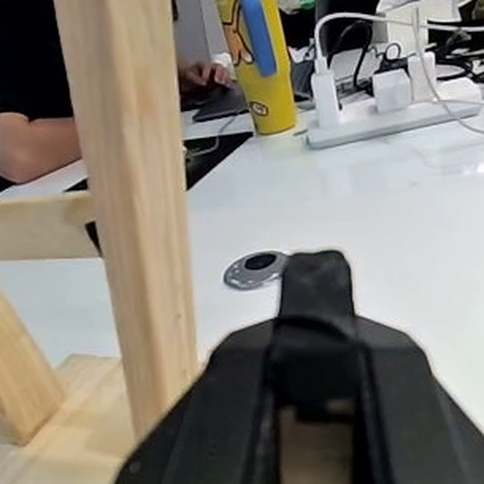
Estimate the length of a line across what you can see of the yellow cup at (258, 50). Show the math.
True size ≈ 7.6 cm
Edges: (232, 57), (285, 44)
Apparent size = √((285 - 232)² + (57 - 44)²) = 55 px
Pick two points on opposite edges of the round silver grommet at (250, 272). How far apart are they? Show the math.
True size ≈ 5.6 cm
Edges: (227, 284), (286, 255)
Apparent size = √((286 - 227)² + (284 - 255)²) = 66 px
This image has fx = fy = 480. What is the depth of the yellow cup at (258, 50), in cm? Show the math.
Depth = focal length × true size / apparent size = 480 × 7.6 / 55 = 66.3 cm
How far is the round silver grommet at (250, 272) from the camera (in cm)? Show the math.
Depth = focal length × true size / apparent size = 480 × 5.6 / 66 = 40.7 cm
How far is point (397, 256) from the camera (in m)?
0.37
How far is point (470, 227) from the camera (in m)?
0.38
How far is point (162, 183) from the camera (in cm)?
16.2
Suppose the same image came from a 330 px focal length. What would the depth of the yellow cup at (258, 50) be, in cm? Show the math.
Depth = focal length × true size / apparent size = 330 × 7.6 / 55 = 45.6 cm
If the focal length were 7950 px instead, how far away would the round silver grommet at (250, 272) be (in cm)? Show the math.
Depth = focal length × true size / apparent size = 7950 × 5.6 / 66 = 674.5 cm
